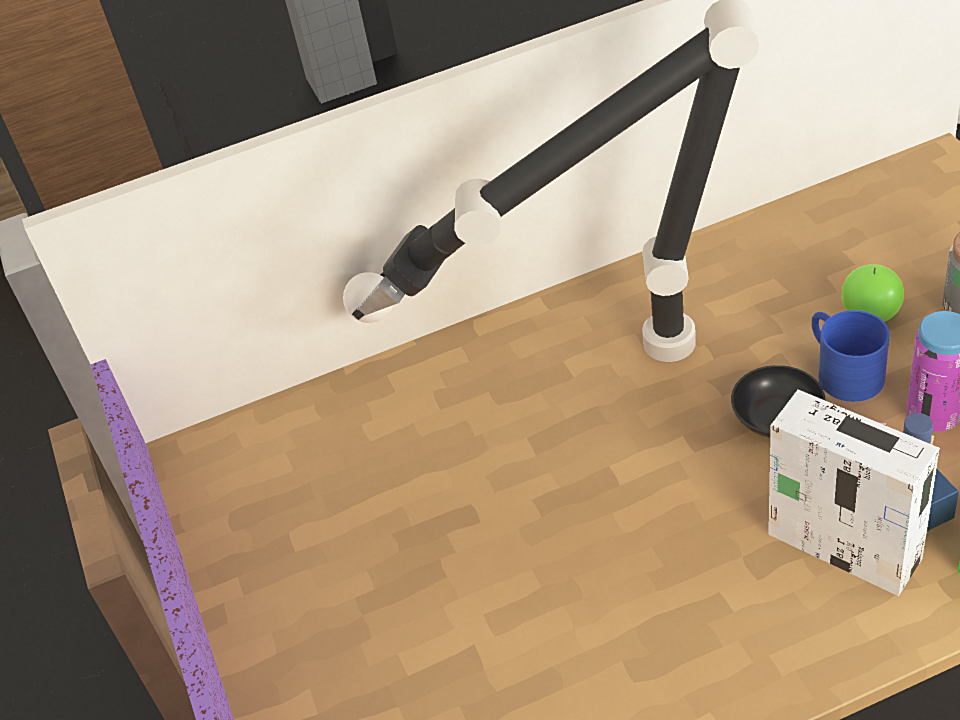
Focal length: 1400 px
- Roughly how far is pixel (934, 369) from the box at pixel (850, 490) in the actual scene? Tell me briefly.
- Going straight from pixel (934, 369) to the box at pixel (850, 490) covers 0.24m.
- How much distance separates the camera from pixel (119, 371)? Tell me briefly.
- In this image, the depth of pixel (119, 371) is roughly 1.81m.
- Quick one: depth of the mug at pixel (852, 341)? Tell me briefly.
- The camera is separated from the mug at pixel (852, 341) by 1.83m.
